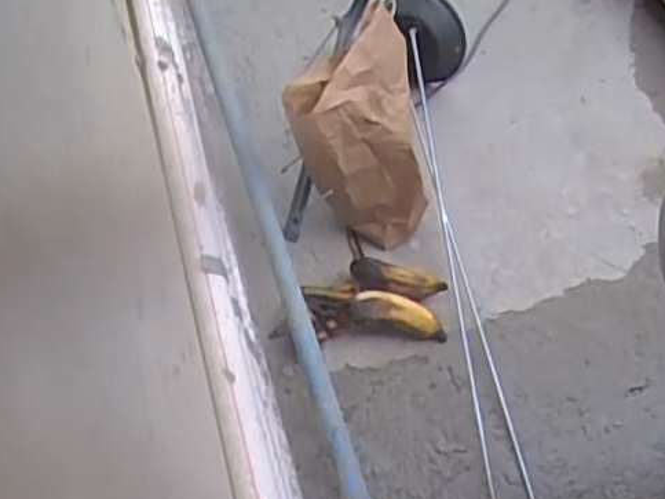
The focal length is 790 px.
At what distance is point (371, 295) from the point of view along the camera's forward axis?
775 millimetres

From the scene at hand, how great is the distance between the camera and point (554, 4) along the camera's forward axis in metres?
1.111

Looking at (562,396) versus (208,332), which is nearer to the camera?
(208,332)

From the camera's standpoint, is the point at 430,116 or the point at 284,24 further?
the point at 284,24

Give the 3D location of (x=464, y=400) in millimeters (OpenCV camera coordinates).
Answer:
(128, 146, 749)

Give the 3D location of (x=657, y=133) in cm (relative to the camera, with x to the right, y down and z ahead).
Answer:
(39.7, -14.3, 94.6)

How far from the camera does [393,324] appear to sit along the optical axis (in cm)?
78.0

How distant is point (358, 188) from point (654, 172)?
37.3cm

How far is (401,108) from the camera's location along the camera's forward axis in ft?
2.456

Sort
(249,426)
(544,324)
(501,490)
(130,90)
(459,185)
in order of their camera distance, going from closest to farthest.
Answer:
(249,426)
(130,90)
(501,490)
(544,324)
(459,185)

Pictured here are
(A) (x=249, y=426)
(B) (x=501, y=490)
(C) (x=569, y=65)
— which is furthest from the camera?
(C) (x=569, y=65)

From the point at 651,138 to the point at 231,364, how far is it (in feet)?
2.188

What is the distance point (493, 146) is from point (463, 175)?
0.211 feet

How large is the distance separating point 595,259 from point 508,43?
36.9 centimetres

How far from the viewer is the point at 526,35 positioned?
107.1cm

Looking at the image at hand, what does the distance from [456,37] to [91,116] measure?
0.556 m

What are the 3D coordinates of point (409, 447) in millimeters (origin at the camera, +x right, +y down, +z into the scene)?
(72, 185, 726)

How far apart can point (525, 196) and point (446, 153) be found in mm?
106

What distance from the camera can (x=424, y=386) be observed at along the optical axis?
0.765 m

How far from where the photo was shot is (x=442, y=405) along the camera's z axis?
2.458ft

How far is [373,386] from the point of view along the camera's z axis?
30.24 inches

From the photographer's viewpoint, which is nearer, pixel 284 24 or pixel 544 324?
pixel 544 324

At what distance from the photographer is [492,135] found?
0.956 meters
